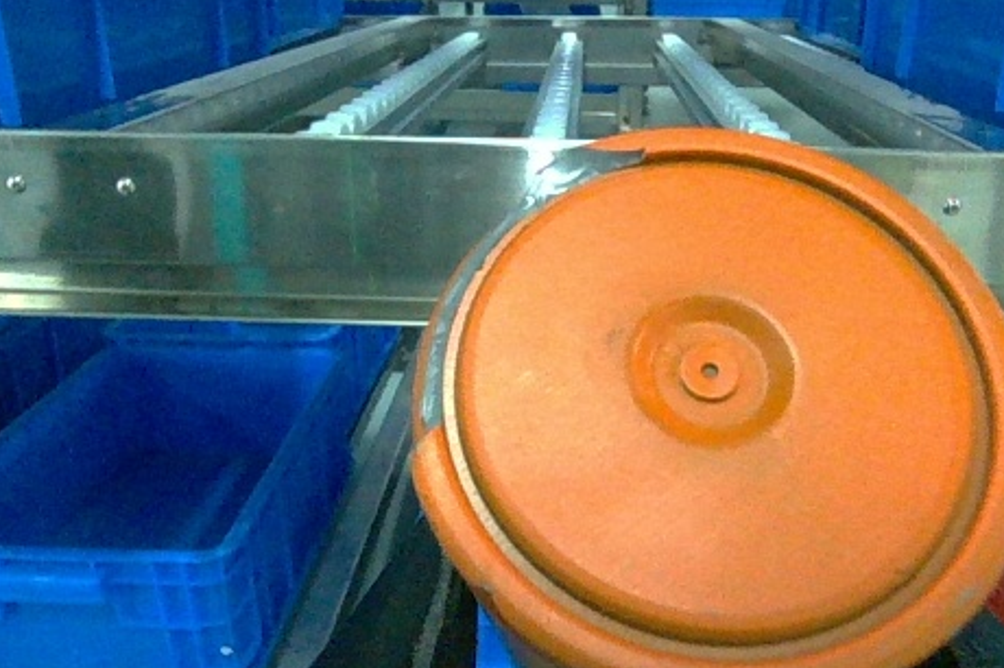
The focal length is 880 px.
Query: Width of the orange cap greater than 10cm?
Result: Nope
Query: For this image, determine the depth of the orange cap.
Result: 6.5cm
